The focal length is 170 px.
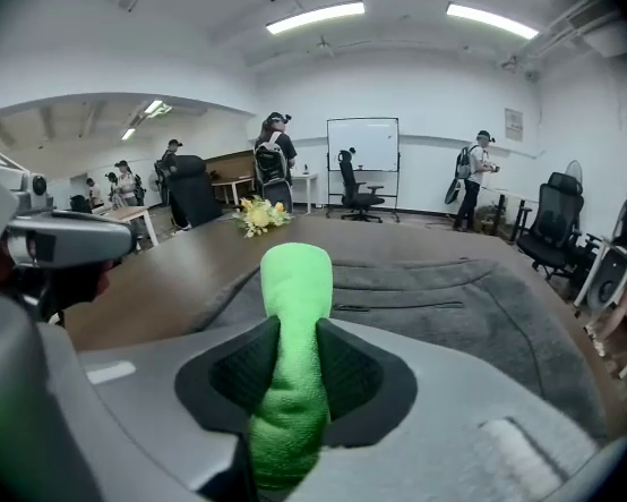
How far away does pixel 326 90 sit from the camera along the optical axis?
7.674 feet

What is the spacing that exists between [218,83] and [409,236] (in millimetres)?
3403

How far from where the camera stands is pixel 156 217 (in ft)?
11.683

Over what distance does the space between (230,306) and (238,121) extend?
4.486 m

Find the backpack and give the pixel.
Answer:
(469, 303)

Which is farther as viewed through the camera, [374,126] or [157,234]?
[157,234]

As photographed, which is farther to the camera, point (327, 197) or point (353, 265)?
point (327, 197)

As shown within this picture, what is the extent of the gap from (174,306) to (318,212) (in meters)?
3.103

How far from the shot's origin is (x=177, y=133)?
3612 mm

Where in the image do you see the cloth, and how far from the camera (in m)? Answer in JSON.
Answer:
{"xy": [294, 377], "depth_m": 0.092}

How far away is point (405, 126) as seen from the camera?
2.291 m

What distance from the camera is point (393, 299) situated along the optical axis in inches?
8.53

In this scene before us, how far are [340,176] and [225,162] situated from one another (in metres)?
2.989

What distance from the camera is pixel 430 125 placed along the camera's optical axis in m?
2.133

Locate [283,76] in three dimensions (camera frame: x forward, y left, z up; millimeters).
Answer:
(2341, 521, 3398)

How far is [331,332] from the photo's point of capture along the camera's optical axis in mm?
91

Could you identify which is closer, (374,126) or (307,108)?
(374,126)

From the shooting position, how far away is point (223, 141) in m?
3.418

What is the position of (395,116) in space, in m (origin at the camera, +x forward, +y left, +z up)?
(2.259, -1.441, 2.224)
